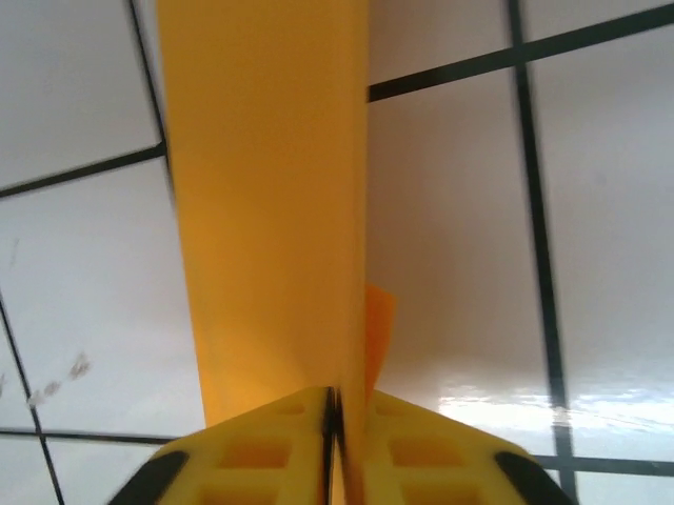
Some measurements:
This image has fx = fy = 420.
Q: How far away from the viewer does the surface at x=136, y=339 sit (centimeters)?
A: Around 15 centimeters.
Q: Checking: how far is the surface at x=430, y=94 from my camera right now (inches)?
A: Around 4 inches.
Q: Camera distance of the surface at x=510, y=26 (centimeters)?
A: Around 9 centimeters.
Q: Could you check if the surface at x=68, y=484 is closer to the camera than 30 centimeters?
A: Yes.
